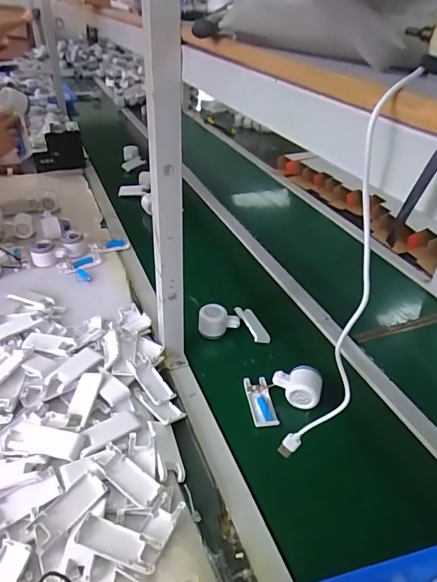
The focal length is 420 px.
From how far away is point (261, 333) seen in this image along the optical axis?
0.875 metres

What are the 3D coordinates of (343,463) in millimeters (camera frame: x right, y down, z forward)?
(222, 305, 748)

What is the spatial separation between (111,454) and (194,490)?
12.9cm

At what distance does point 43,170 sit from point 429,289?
127.0 cm

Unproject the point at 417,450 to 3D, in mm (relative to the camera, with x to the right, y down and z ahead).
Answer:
(340, 272, 720)

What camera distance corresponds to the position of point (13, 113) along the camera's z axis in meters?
0.882

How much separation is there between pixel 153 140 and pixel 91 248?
48.8cm

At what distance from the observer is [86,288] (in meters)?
0.970

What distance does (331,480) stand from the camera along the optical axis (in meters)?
0.742

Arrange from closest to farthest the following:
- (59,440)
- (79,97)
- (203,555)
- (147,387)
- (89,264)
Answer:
(203,555) < (59,440) < (147,387) < (89,264) < (79,97)

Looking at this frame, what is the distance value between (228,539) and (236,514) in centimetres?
4.6

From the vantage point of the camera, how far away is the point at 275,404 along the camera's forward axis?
74.4 cm

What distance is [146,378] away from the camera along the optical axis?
72.6 cm

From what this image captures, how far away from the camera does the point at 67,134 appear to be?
4.522 feet

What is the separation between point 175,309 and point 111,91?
2.129m

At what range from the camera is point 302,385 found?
707 millimetres

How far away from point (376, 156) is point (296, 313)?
0.680 metres

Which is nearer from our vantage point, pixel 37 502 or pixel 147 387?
pixel 37 502

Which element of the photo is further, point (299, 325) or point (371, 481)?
point (299, 325)

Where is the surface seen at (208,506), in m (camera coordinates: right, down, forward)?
(-0.013, 0.293, 0.574)

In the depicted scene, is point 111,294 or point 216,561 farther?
point 111,294

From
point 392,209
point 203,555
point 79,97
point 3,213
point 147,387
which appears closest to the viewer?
point 203,555

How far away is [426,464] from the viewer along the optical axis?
2.324 ft
